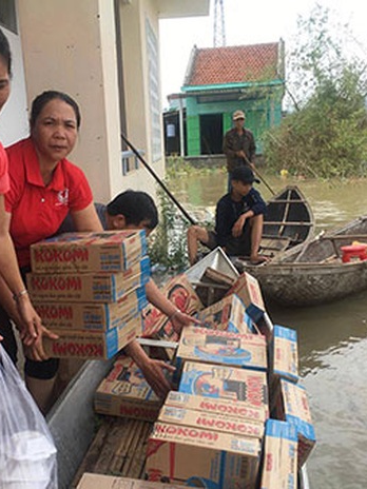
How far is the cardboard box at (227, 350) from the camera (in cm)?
209.4
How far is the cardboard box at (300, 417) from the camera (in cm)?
176.3
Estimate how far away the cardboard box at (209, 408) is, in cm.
167.1
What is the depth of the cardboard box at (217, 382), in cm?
183.7
